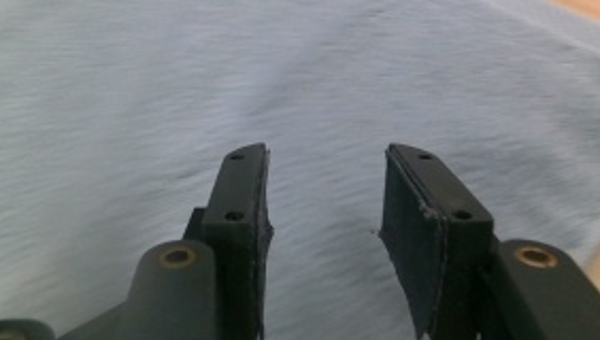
Query: i need the depth for the surface at <390, 1>
Result: 18.9cm
Query: How far from the camera would you say the cloth at <158, 60> is?
Result: 18.2cm
Query: Find the depth of the surface at <101, 7>.
Result: 20.1cm
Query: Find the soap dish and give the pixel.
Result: I can't see the soap dish here.
